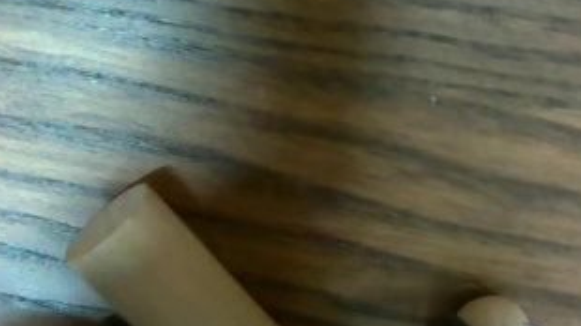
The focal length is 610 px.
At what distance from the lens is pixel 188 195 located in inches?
3.71

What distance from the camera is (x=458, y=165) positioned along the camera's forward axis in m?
0.096

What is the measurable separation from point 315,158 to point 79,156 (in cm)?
3.6

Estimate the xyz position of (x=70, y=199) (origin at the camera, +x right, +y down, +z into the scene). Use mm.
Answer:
(-34, 6, 93)

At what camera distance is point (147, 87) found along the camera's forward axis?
3.47 inches

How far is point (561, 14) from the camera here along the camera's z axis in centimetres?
8.9

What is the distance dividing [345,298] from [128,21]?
0.184 ft

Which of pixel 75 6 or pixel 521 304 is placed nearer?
pixel 75 6

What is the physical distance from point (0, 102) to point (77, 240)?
0.92 inches

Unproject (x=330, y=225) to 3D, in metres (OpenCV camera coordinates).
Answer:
(0.006, 0.010, 0.098)

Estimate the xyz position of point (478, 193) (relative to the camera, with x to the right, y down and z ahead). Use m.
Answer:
(0.030, 0.005, 0.098)

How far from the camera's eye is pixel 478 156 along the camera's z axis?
3.76 inches

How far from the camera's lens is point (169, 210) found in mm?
91

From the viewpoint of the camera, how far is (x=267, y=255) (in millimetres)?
99

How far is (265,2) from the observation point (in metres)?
0.085

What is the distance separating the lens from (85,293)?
99 mm

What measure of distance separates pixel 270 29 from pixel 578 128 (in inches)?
1.98

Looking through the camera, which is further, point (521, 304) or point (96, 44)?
point (521, 304)

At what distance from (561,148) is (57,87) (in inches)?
3.05

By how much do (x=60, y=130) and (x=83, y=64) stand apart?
11 millimetres
